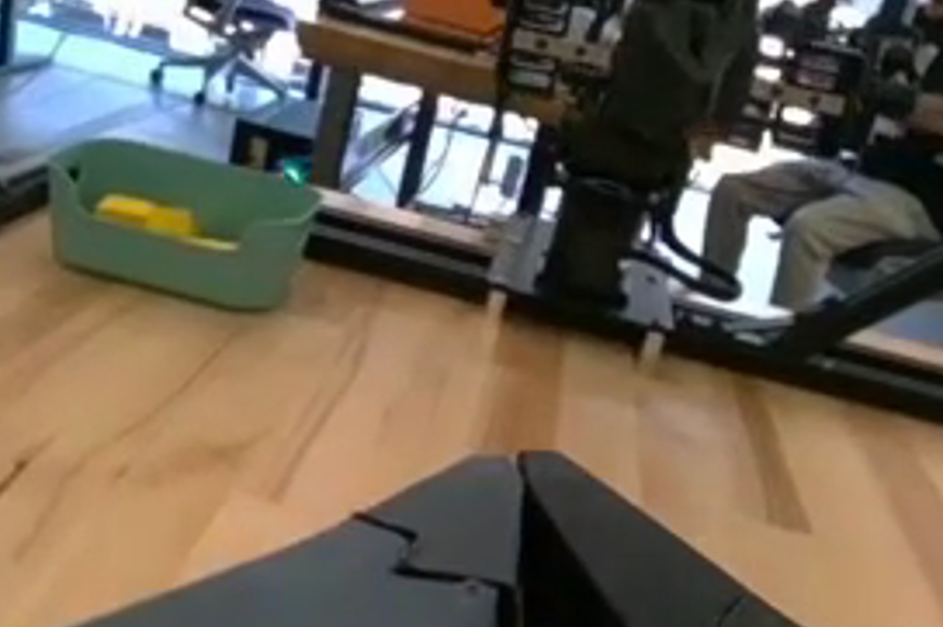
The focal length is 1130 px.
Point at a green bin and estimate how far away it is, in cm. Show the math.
Location: (91, 174)
Edges: (53, 192), (299, 254)
Size in pixels = sqrt((299 - 53)^2 + (254 - 192)^2) = 254 px
Physical size: about 14.6 cm
Distance = focal length * physical size / size in pixels = 1130 * 14.6 / 254 = 65.0 cm
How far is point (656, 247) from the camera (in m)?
0.798
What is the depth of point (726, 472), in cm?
59.5
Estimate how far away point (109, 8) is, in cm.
457.6
